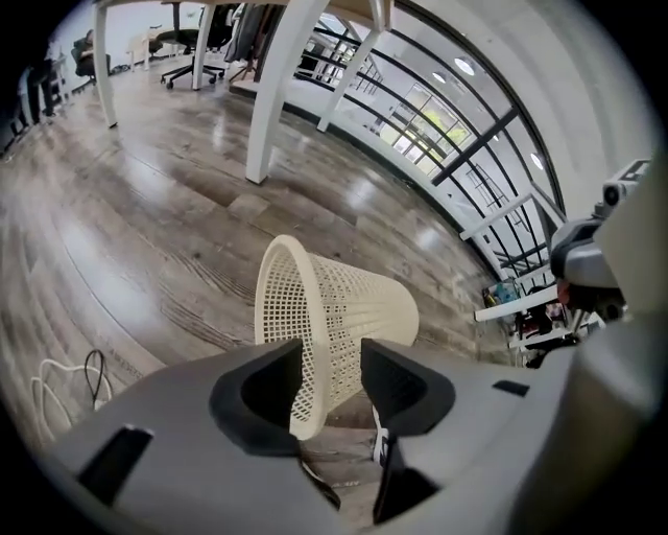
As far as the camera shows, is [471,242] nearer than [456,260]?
No

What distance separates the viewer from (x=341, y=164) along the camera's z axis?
28.95 inches

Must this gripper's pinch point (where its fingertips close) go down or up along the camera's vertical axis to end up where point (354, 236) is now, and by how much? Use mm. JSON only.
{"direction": "up", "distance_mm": 149}

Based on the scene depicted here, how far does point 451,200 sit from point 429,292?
3.198 ft

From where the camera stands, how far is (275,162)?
1.768 ft

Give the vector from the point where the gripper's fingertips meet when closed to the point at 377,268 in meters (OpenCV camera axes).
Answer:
(0.143, -0.039, 0.424)

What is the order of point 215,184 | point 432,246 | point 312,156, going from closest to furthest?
point 215,184
point 312,156
point 432,246

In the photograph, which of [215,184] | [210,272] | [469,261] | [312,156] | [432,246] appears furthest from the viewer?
[469,261]

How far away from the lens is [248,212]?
1.338ft

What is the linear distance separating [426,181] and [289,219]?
1116 millimetres

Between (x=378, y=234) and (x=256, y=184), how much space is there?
1.586 feet

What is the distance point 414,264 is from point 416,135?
3.059 ft

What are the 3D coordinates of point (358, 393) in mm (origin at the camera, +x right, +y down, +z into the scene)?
(65, 342, 342)

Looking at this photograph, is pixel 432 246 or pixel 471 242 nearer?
pixel 432 246

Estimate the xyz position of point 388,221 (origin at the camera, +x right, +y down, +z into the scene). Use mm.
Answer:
(252, -197, 687)

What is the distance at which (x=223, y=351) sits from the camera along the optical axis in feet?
0.868

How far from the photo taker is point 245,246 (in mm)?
369

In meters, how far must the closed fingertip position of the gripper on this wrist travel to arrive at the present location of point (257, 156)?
0.494

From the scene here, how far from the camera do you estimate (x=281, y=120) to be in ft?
2.359

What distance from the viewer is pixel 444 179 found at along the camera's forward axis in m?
0.966

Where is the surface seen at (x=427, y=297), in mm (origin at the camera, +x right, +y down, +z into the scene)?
(391, 140, 594)

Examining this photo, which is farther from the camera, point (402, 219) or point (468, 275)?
point (468, 275)

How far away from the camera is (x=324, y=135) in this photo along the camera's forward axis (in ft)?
2.709

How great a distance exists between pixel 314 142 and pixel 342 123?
0.351 meters

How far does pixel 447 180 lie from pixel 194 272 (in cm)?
152.9

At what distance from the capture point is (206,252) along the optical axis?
31.9 cm

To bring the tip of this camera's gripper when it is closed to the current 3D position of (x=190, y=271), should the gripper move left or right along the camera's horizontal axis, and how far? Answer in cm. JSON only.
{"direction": "left", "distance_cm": 33.8}
